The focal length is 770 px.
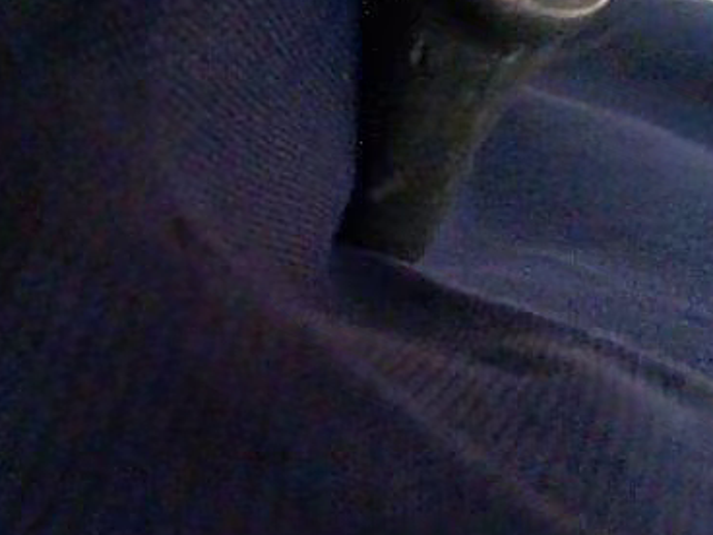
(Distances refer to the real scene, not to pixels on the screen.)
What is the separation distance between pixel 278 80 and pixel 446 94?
0.053 feet

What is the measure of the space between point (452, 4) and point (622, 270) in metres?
0.046

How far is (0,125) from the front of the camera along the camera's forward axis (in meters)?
0.049

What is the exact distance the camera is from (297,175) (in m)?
0.060

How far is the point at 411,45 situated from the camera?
6.3cm

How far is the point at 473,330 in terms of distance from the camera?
6.8 centimetres

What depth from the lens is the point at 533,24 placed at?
61mm

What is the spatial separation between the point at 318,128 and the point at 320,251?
10 mm

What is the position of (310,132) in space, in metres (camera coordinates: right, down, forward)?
(-0.004, -0.010, 0.059)

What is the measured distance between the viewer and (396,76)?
65 mm

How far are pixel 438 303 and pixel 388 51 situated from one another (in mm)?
22

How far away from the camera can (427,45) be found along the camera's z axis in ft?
0.207

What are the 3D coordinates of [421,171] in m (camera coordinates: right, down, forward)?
(0.006, -0.009, 0.071)

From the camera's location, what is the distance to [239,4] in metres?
0.053

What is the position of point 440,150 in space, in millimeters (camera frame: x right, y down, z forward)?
(7, -10, 69)

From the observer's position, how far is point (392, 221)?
0.246ft
